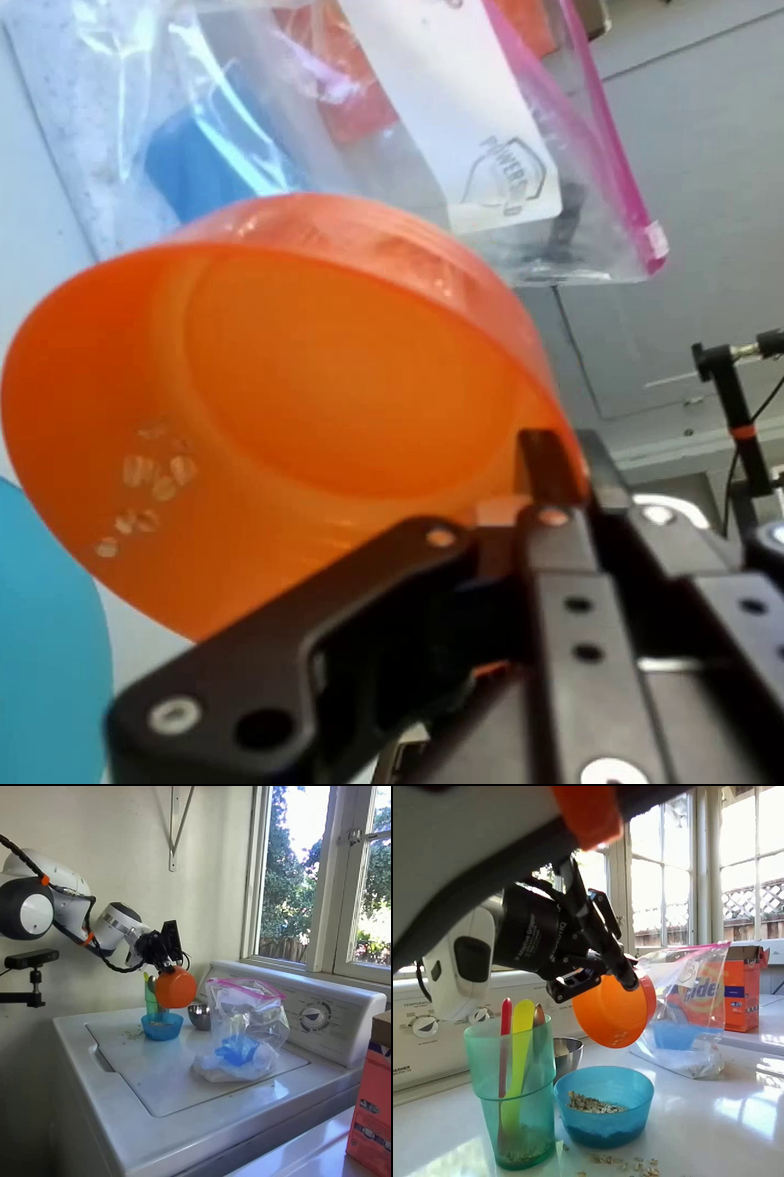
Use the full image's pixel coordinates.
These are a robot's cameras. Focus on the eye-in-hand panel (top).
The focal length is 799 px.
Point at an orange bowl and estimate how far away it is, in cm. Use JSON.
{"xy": [348, 369], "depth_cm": 18.5}
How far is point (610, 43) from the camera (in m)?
1.260
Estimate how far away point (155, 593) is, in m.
0.180
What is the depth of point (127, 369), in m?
0.175
